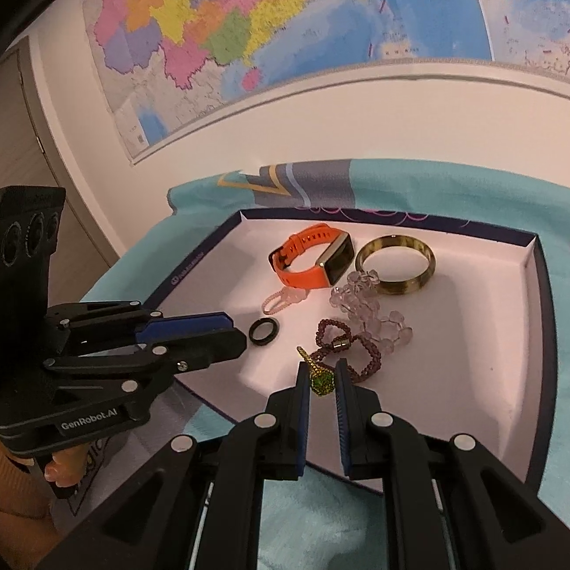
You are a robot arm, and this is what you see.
Would you say the orange watch is wider than 100 mm?
no
Range to the orange watch? No need to be exact.
Depth: 196 mm.
